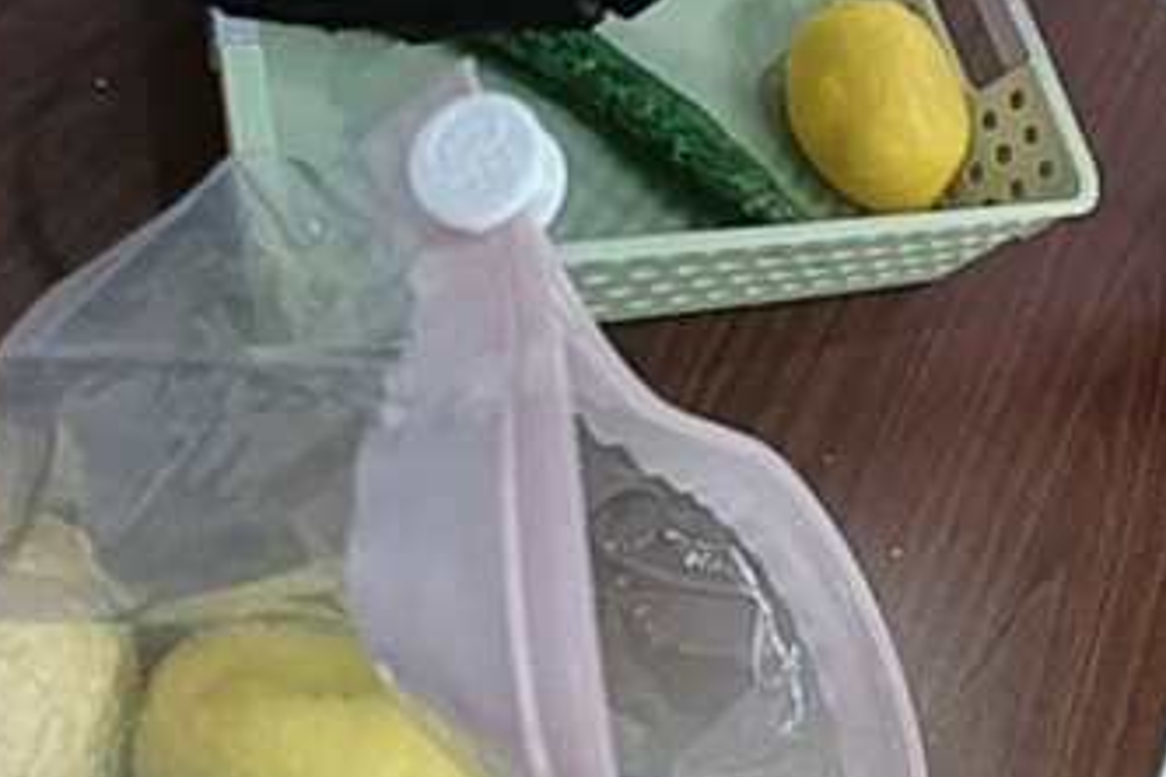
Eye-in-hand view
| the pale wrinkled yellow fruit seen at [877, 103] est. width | 7.9 cm. |
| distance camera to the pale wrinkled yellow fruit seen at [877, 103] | 42.2 cm. |
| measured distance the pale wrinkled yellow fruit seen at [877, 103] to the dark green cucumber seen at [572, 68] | 11.1 cm. |
